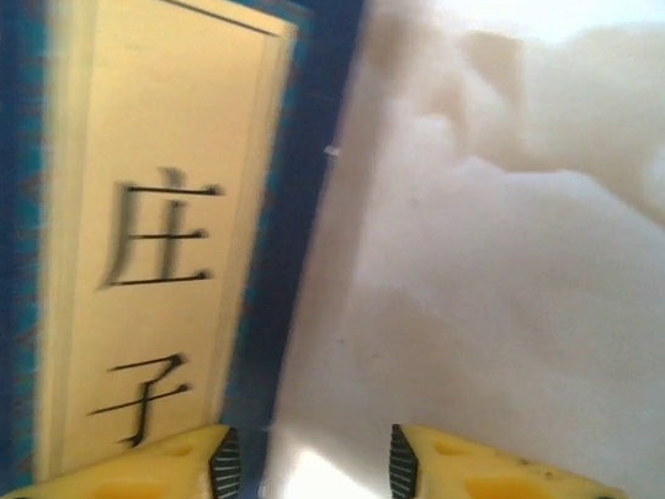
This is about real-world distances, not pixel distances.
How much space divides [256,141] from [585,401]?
0.069 metres

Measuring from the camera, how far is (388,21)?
0.092m

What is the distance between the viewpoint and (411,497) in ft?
0.266

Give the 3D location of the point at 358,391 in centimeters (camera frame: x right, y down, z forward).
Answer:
(0.5, 2.9, 10.0)

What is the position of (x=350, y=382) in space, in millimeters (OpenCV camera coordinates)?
(4, 28, 101)

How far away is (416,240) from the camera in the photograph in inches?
3.65

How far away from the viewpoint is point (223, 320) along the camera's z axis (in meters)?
0.081

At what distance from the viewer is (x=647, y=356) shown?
78 mm

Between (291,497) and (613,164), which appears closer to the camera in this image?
(613,164)

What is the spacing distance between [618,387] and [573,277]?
1.9 centimetres

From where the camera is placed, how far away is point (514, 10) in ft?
0.272

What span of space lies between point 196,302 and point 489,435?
0.193ft

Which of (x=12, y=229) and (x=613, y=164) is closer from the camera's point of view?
(x=12, y=229)

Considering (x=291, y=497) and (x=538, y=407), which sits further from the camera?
(x=291, y=497)

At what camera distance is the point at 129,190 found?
0.198ft

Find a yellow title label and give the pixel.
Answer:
(164,235)

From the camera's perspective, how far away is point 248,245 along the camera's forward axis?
0.259ft

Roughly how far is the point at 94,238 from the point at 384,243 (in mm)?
54
